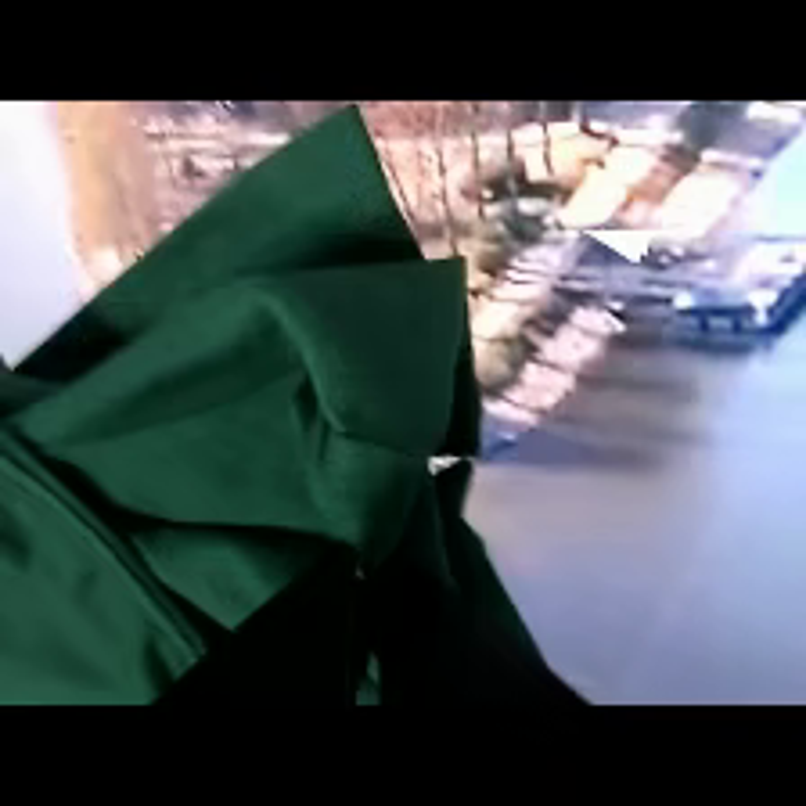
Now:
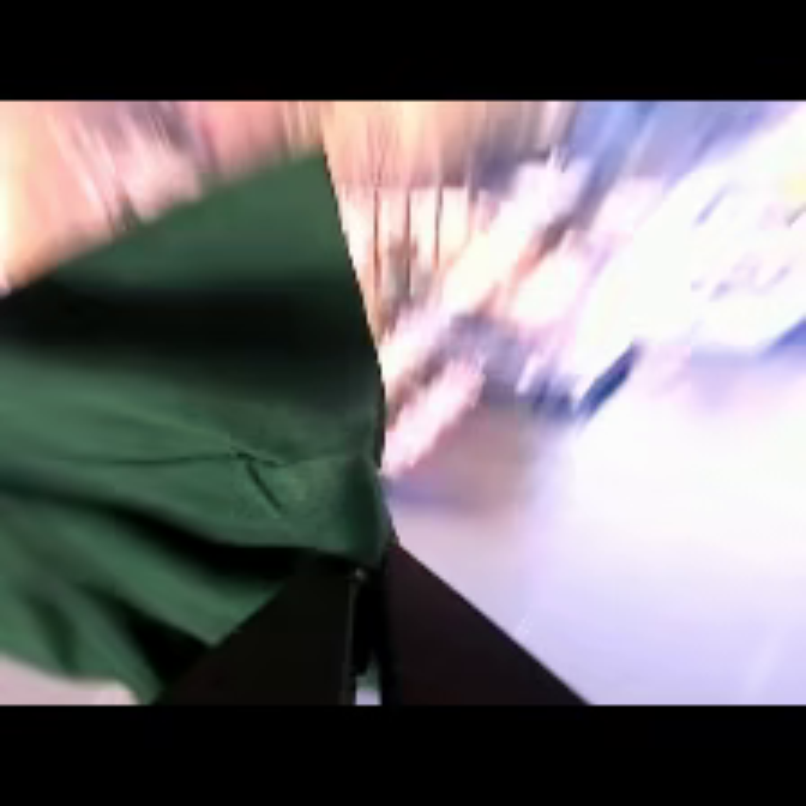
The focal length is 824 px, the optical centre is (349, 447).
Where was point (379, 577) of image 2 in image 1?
on the gripper
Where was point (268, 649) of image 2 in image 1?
on the gripper
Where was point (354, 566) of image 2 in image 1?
on the gripper
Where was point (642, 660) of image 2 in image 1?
out of view
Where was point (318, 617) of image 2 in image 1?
on the gripper
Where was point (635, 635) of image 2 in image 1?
out of view
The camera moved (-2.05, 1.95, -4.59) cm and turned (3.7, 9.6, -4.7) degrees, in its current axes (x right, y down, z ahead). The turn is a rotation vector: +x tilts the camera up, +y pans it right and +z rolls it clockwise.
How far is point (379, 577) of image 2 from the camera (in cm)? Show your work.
Match in image 1: it moves with the camera, so can't triangulate
Estimated depth ~ 14.4 cm
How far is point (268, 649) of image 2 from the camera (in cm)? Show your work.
Match in image 1: it moves with the camera, so can't triangulate
Estimated depth ~ 11.2 cm
